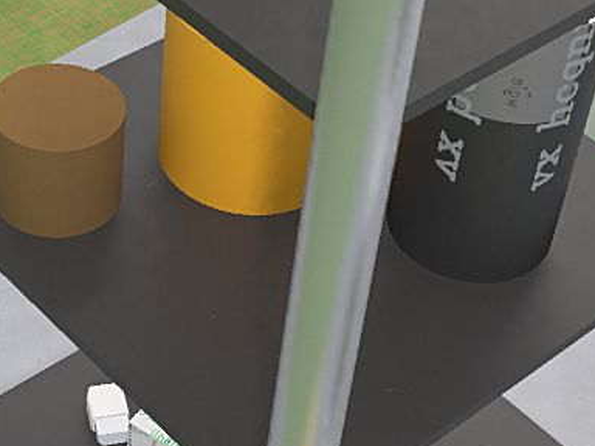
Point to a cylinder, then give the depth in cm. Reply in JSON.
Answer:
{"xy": [56, 149], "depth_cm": 58.8}

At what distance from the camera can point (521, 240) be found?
60.2cm

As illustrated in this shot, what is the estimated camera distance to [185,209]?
634mm

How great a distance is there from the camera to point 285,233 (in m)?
0.63

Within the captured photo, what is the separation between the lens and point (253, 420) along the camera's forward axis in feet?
1.85

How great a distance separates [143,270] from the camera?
1.997 feet

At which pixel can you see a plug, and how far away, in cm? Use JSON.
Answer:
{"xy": [107, 414], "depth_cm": 76.2}

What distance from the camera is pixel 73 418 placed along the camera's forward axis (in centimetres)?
77.2
